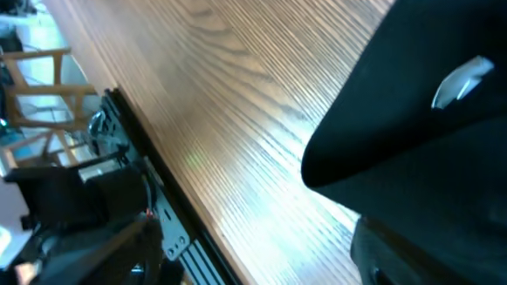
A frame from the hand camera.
Can you tell whether the small white fleck near 461,82 is broader than 3 cm?
a. Yes b. No
Answer: b.
Where along the depth axis is the small white fleck near 461,82, counting from the camera?
a. 6 cm b. 28 cm c. 10 cm d. 16 cm
Answer: d.
